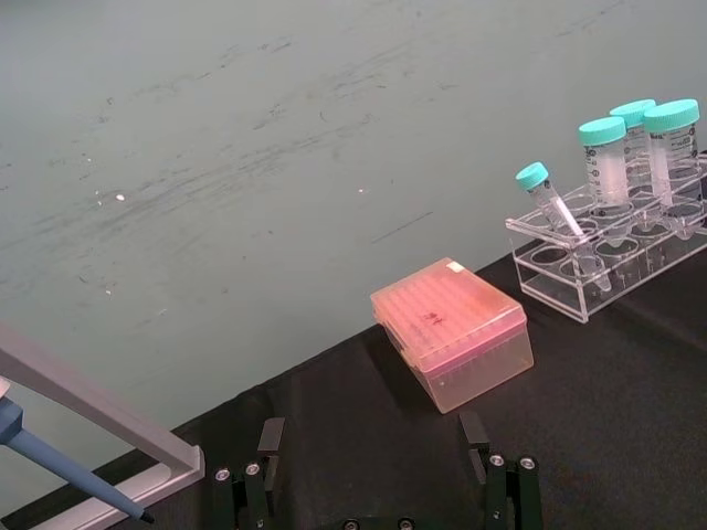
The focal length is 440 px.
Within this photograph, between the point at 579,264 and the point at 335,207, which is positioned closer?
the point at 579,264

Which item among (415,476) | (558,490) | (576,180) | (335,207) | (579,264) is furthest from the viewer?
(576,180)

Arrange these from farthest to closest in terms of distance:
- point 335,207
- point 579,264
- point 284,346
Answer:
point 284,346 > point 335,207 > point 579,264

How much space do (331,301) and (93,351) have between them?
0.368m

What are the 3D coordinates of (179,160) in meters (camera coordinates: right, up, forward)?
(-0.244, 0.136, 0.601)

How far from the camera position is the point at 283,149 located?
63.8 centimetres

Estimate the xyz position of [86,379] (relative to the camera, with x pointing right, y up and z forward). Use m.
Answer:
(-0.182, -0.082, 0.293)

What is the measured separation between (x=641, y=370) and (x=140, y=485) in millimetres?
373

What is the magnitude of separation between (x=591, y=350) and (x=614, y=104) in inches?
26.32

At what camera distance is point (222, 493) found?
0.418ft

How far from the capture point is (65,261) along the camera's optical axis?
0.596 m

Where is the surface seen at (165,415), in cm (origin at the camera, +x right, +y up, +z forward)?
(-31.0, -25.7, 70.5)

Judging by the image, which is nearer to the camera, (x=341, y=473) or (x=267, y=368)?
(x=341, y=473)

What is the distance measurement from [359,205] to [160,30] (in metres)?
0.360

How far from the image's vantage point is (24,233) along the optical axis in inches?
22.51

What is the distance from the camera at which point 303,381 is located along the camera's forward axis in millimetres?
402

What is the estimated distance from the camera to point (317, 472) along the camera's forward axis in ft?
0.993

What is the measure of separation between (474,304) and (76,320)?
57.9 cm

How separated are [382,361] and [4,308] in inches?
21.47

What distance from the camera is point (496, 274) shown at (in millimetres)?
442

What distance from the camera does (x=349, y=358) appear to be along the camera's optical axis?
40.9cm

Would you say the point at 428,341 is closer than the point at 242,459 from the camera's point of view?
Yes

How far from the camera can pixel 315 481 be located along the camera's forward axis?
11.65 inches
